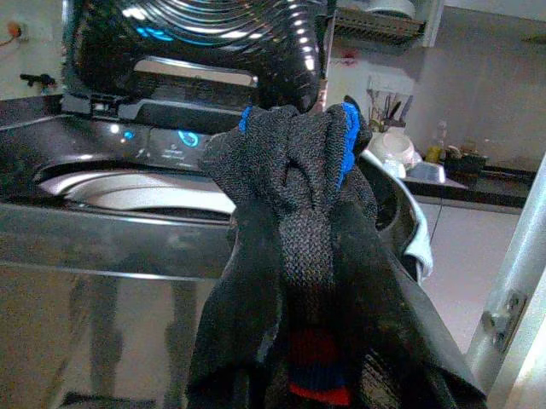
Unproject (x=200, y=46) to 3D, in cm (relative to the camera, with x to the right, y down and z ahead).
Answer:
(-13.0, -27.5, 61.4)

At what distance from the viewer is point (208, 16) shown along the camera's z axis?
1.971ft

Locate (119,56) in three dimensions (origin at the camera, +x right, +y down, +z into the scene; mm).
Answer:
(-270, -254, 606)

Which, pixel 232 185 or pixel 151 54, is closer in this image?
pixel 232 185

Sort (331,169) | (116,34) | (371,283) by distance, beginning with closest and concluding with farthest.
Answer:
1. (371,283)
2. (331,169)
3. (116,34)

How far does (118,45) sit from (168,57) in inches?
3.35

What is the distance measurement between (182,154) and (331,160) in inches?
24.96

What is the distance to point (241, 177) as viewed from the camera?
10.0 centimetres

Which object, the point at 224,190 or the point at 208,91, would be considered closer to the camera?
the point at 224,190

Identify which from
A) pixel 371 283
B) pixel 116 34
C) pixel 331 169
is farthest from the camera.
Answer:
pixel 116 34

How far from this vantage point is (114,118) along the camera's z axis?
2.152 ft

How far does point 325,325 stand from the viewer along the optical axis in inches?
2.83

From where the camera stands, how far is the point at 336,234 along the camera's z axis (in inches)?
2.99

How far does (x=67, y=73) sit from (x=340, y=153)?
69.1 cm

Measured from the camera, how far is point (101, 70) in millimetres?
613

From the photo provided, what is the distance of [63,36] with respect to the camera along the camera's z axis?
595mm

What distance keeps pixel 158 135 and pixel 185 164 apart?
0.249 feet

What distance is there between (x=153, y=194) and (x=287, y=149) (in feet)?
2.072

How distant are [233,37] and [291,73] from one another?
122mm

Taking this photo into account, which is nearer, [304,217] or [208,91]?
[304,217]

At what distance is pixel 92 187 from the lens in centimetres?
62.0

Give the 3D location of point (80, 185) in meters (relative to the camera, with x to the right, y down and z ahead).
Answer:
(-0.336, -0.027, 0.601)

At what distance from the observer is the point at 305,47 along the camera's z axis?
0.632 m
